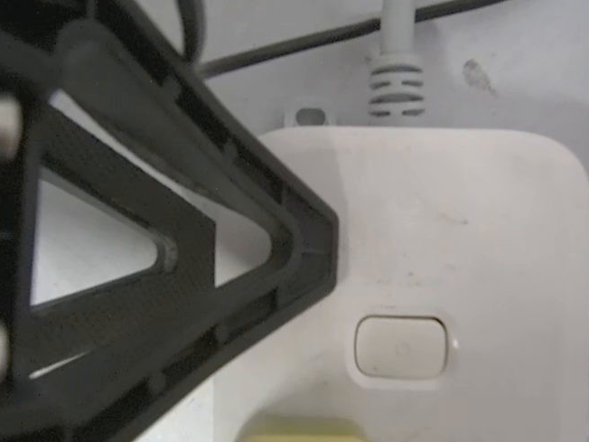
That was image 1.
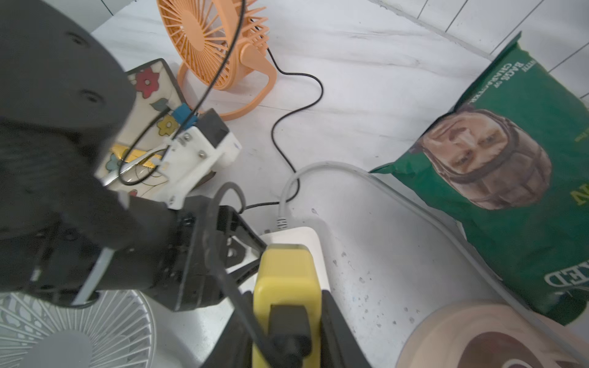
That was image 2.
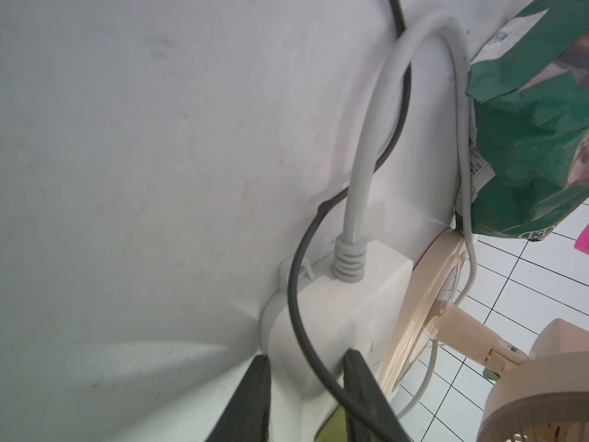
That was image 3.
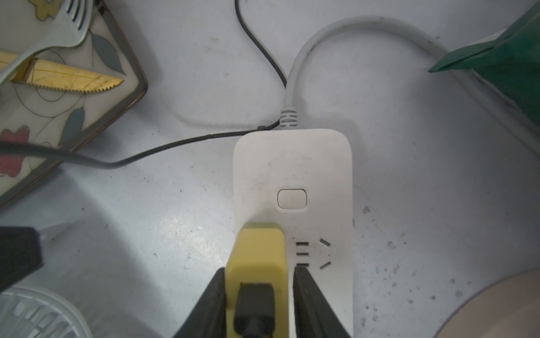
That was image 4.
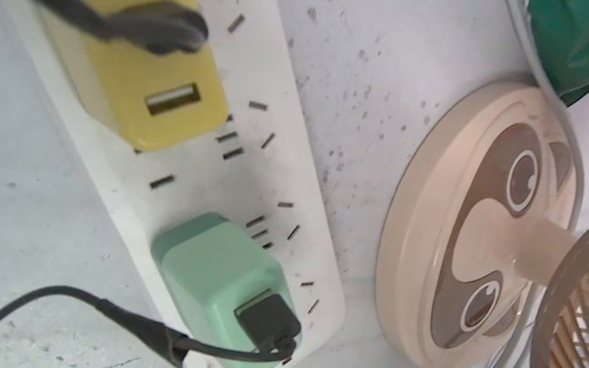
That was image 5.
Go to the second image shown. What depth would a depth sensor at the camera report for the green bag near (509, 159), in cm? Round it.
18
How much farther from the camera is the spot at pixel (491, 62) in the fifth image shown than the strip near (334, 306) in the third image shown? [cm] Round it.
22
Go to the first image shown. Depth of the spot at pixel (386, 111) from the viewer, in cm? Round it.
13
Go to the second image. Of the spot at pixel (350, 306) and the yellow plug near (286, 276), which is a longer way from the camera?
spot at pixel (350, 306)
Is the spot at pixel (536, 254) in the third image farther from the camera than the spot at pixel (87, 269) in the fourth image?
Yes.
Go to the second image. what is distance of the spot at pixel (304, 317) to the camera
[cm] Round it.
7
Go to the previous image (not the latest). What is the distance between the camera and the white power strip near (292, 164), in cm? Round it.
12
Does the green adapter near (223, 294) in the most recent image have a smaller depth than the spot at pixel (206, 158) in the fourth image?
No.
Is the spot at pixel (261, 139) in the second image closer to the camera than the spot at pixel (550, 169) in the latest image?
Yes.
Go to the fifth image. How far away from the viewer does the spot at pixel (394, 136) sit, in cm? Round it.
28
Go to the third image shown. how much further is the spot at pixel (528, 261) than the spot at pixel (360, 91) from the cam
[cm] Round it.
49
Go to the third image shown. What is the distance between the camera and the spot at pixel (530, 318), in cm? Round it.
55
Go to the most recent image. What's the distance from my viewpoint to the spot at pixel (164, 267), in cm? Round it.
20
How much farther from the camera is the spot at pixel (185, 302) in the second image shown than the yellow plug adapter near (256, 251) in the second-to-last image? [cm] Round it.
5
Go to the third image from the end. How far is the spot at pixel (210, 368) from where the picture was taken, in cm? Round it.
8
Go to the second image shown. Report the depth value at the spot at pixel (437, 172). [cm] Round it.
20
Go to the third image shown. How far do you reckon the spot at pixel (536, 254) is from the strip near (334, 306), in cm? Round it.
70
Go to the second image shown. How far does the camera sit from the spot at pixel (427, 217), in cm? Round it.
25
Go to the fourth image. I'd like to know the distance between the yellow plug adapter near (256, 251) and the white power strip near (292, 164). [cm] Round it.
6
